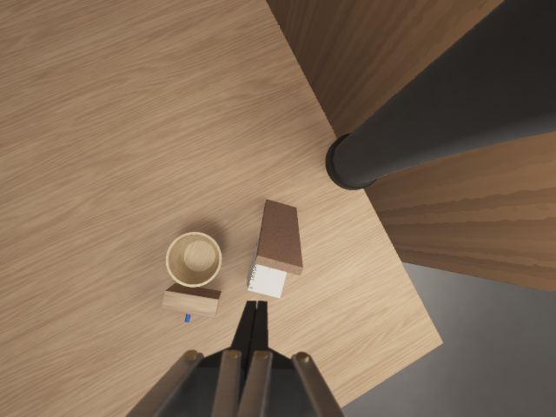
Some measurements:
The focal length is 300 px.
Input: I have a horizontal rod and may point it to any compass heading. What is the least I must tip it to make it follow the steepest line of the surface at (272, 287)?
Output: 0°.
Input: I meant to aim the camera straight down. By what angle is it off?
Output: 8°.
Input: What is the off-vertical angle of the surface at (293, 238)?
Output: 27°.
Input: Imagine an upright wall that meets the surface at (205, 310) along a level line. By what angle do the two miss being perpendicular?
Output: 0°.
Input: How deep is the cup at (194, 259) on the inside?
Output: 5 centimeters.
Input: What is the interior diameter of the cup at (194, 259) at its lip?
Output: 7 centimeters.
